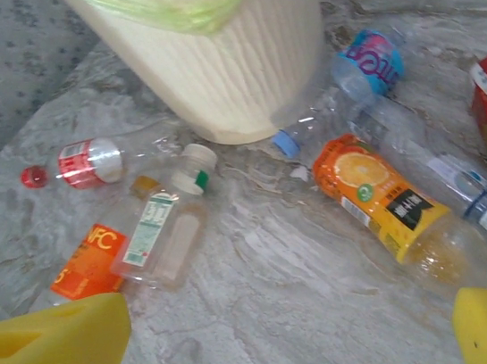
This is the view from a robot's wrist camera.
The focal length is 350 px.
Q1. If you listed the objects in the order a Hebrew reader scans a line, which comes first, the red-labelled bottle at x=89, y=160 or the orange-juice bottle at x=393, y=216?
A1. the orange-juice bottle

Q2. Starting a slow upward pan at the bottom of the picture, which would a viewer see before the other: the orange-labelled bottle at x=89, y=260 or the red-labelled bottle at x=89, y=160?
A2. the orange-labelled bottle

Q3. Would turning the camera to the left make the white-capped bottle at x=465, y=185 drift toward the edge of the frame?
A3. yes

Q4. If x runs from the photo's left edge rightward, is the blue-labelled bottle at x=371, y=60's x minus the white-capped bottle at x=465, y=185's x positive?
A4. no

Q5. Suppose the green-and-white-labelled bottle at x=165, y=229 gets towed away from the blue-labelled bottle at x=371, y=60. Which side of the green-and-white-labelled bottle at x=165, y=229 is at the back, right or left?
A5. right

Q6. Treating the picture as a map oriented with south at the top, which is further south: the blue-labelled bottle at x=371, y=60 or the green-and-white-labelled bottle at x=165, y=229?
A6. the blue-labelled bottle

